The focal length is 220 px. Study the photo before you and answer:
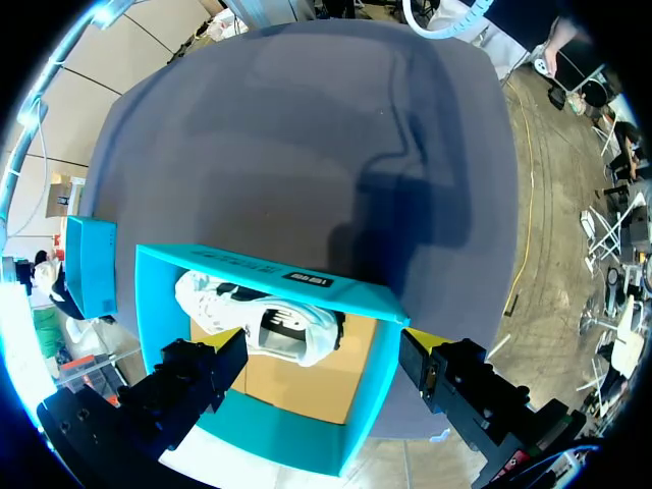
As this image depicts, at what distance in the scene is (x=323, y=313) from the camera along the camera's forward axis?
10.03 inches

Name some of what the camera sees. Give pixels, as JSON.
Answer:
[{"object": "white shoe", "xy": [260, 321]}]

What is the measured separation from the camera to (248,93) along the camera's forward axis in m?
0.351

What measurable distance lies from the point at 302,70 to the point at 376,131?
22.1 cm

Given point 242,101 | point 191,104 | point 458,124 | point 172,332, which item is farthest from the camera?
point 191,104

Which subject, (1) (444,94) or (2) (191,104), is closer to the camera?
(1) (444,94)

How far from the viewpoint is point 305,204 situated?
1.089 ft

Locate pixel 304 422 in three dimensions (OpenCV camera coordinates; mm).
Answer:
(-39, 332, 315)

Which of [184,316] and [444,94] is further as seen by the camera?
[184,316]

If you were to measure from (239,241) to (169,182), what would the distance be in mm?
256

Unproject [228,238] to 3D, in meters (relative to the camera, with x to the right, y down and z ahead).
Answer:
(-0.169, -0.019, 0.356)

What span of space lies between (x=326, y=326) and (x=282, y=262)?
13.7cm

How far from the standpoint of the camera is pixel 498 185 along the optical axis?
27.5 cm

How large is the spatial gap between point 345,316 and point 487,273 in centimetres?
25.0

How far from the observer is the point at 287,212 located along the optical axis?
337 mm

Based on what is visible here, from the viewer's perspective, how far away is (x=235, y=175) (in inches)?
13.91

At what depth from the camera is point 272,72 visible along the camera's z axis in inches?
13.46

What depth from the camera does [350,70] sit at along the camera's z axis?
314 millimetres
